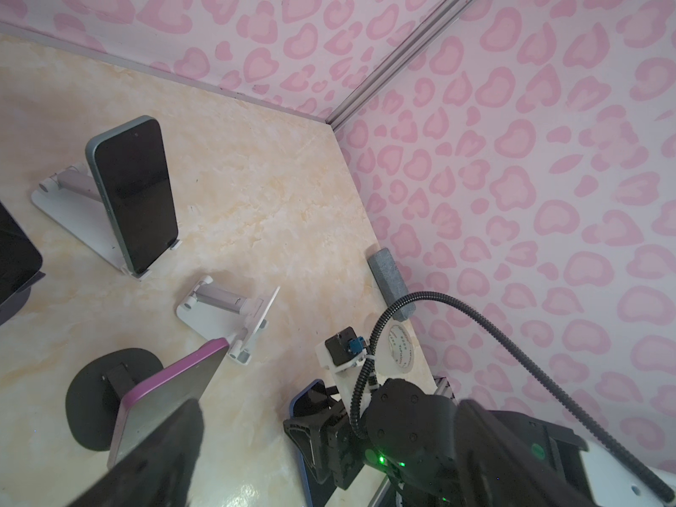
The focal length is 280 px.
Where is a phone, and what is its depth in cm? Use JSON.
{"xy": [125, 155], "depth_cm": 24.1}
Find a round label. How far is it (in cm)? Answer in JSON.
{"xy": [402, 351], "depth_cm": 57.7}
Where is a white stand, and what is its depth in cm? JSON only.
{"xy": [204, 310], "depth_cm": 36.2}
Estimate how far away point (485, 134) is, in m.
0.609
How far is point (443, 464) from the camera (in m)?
0.223
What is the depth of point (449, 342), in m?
0.742
